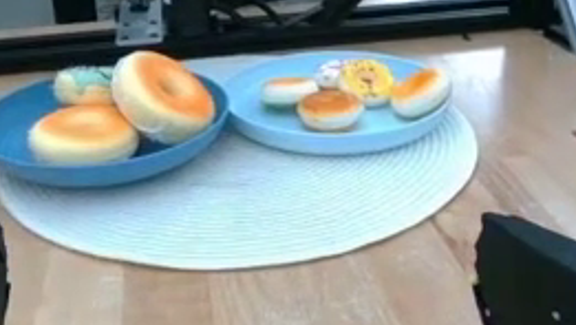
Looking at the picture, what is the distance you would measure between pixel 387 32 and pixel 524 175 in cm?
30.9

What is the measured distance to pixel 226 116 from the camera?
578mm

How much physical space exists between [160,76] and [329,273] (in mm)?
207

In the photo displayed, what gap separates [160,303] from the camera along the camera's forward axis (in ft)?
1.29

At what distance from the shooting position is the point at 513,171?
528mm

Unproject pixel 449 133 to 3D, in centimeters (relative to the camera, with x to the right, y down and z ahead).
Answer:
(12.1, -2.3, 57.7)

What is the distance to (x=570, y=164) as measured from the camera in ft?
1.75

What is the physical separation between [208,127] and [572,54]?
0.40 meters

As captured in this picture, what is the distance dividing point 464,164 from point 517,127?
3.34 inches

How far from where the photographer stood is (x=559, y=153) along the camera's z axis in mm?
551

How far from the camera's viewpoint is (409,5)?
0.83 metres

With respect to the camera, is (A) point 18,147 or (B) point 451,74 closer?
(A) point 18,147

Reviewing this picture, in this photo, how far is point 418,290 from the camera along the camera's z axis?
0.41 metres

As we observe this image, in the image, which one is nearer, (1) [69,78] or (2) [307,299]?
(2) [307,299]

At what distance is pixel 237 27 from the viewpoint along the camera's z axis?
0.78 metres

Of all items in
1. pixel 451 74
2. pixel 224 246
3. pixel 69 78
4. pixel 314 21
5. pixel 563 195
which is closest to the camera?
pixel 224 246

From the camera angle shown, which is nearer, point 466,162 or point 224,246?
point 224,246

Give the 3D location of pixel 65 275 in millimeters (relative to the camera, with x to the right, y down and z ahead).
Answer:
(-133, 67, 415)

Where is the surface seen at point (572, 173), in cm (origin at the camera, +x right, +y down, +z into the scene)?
(19.0, 0.6, 52.4)

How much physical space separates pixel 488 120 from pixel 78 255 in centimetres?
34.8

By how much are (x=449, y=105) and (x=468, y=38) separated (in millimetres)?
195

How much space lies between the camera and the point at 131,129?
514 millimetres

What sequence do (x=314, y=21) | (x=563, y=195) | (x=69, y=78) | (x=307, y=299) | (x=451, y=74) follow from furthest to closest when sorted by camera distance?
1. (x=314, y=21)
2. (x=451, y=74)
3. (x=69, y=78)
4. (x=563, y=195)
5. (x=307, y=299)
